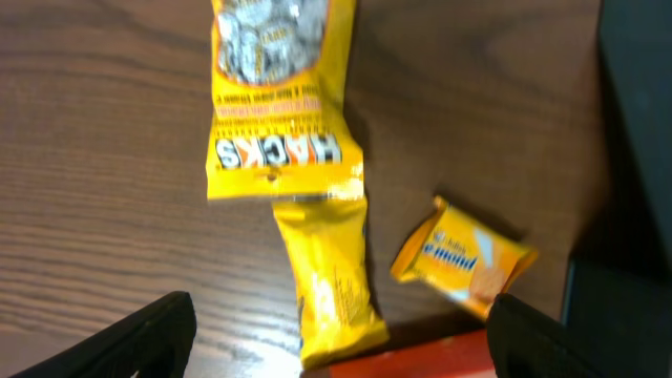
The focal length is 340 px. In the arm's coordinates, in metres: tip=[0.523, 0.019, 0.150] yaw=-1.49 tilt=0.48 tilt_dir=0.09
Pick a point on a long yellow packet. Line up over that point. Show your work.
Long yellow packet: pixel (331, 274)
Going straight down, the gripper lands at: (338, 246)
Gap right in the picture ≈ -0.004 m
Gap up in the picture ≈ -0.018 m
Picture right, in the arm's axes = (cos(yaw), sin(yaw)) = (cos(-1.49), sin(-1.49)) = (0.081, -0.997)
Picture up, in the arm's axes = (-sin(yaw), cos(yaw)) = (0.997, 0.081)
Move = gap right × picture right + gap up × picture up = -0.004 × (0.081, -0.997) + (-0.018) × (0.997, 0.081) = (-0.018, 0.003) m
New position = tip + move = (0.523, 0.019) + (-0.018, 0.003) = (0.505, 0.022) m
Length of the move = √((-0.018)² + 0.003²) = 0.018 m
Already lined up (within 0.02 m)? 0.018 < 0.02, so yes
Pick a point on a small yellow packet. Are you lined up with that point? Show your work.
Small yellow packet: pixel (461, 257)
Going straight down, the gripper lands at: (338, 246)
Gap right in the picture ≈ 0.082 m
Gap up in the picture ≈ -0.008 m
Picture right, in the arm's axes = (cos(yaw), sin(yaw)) = (cos(-1.49), sin(-1.49)) = (0.081, -0.997)
Picture up, in the arm's axes = (-sin(yaw), cos(yaw)) = (0.997, 0.081)
Move = gap right × picture right + gap up × picture up = 0.082 × (0.081, -0.997) + (-0.008) × (0.997, 0.081) = (-0.001, -0.082) m
New position = tip + move = (0.523, 0.019) + (-0.001, -0.082) = (0.522, -0.063) m
Length of the move = √((-0.001)² + (-0.082)²) = 0.082 m
Lined up (within 0.02 m)? 0.082 ≥ 0.02, so no
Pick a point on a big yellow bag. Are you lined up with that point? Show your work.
Big yellow bag: pixel (279, 95)
Going straight down, the gripper lands at: (338, 246)
Gap right in the picture ≈ -0.039 m
Gap up in the picture ≈ 0.096 m
Picture right, in the arm's axes = (cos(yaw), sin(yaw)) = (cos(-1.49), sin(-1.49)) = (0.081, -0.997)
Picture up, in the arm's axes = (-sin(yaw), cos(yaw)) = (0.997, 0.081)
Move = gap right × picture right + gap up × picture up = -0.039 × (0.081, -0.997) + 0.096 × (0.997, 0.081) = (0.093, 0.047) m
New position = tip + move = (0.523, 0.019) + (0.093, 0.047) = (0.616, 0.066) m
Length of the move = √(0.093² + 0.047²) = 0.104 m
Lined up (within 0.02 m)? 0.104 ≥ 0.02, so no
